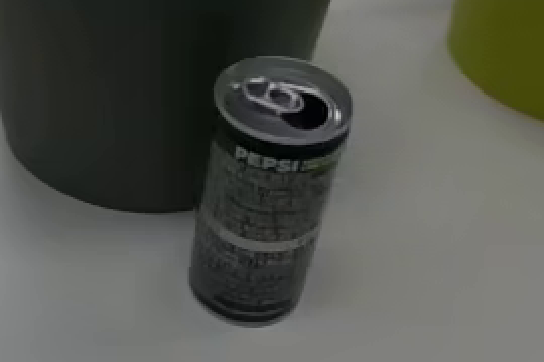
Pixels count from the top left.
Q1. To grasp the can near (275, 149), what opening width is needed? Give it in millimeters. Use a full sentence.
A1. The can near (275, 149) has a width of 48 millimeters.

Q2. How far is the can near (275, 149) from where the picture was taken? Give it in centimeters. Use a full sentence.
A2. The camera is separated from the can near (275, 149) by 28.1 centimeters.

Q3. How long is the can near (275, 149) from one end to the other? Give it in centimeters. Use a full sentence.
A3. The length of the can near (275, 149) is about 11.4 centimeters.

